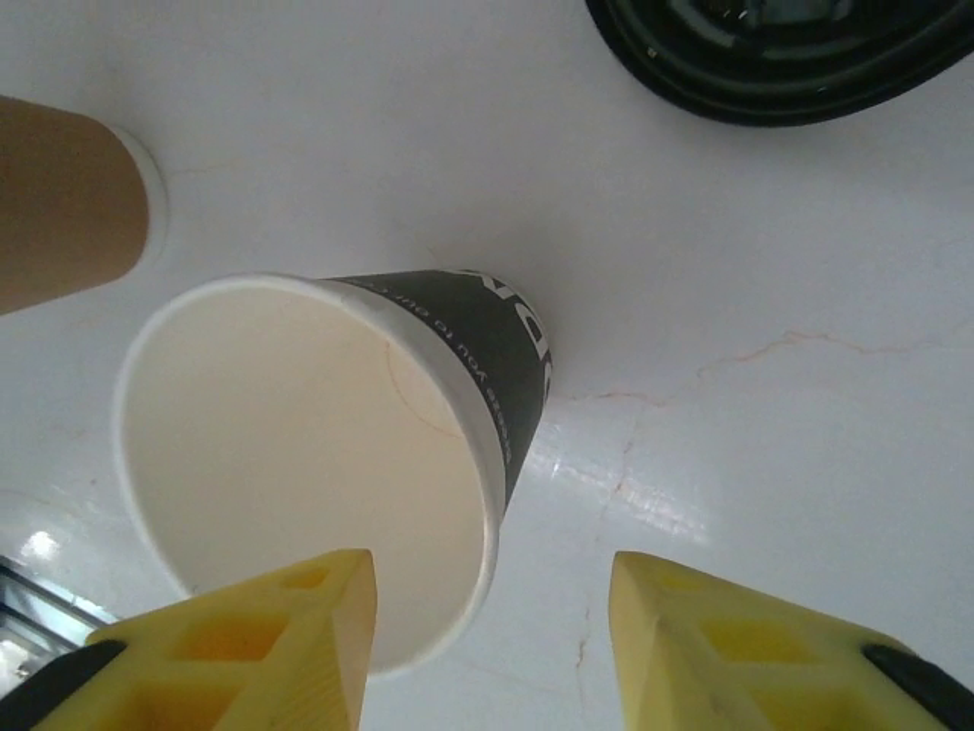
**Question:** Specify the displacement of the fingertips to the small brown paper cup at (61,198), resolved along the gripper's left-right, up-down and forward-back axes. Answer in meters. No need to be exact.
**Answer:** In gripper coordinates, the offset from the fingertips to the small brown paper cup at (61,198) is 0.14 metres to the left, 0.03 metres up and 0.13 metres forward.

